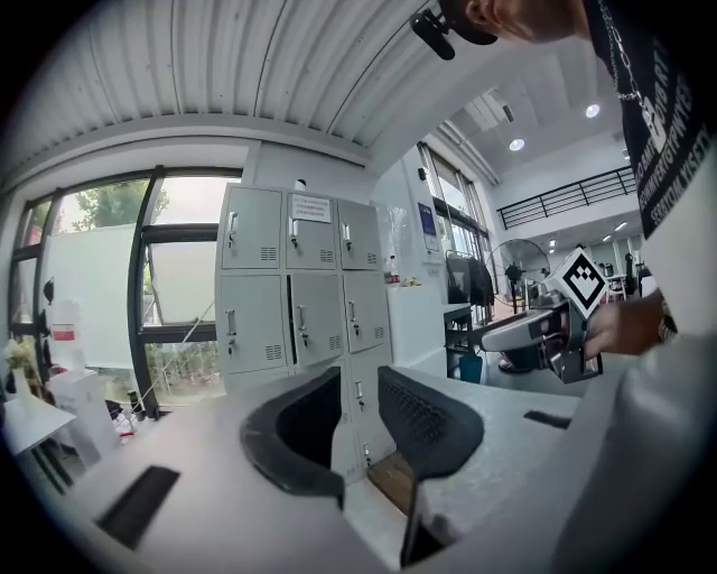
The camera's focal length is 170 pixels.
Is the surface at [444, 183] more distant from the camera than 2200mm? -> Yes
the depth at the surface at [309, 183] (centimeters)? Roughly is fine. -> 137cm from the camera.
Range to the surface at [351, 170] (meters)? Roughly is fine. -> Approximately 1.64m.
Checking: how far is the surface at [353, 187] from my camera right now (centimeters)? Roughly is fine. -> 161cm or so.
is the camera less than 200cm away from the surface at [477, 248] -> No
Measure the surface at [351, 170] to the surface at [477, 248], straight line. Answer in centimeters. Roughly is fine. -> 368cm
